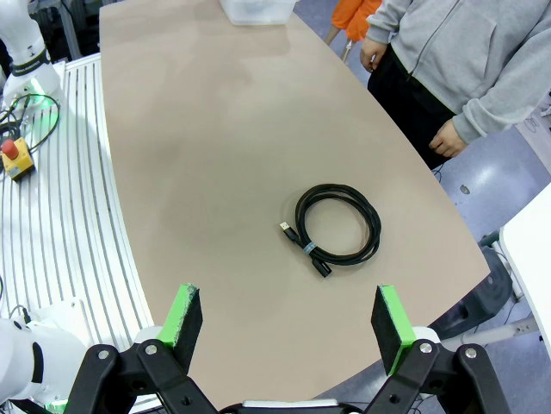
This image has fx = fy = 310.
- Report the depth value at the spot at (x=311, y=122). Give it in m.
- 0.620 metres
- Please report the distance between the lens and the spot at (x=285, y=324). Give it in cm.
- 42.8 centimetres
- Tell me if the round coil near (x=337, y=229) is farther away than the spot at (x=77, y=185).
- no
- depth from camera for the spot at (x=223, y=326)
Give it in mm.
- 412 millimetres
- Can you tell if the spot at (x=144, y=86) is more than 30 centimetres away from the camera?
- yes
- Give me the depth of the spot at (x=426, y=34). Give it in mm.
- 668 millimetres
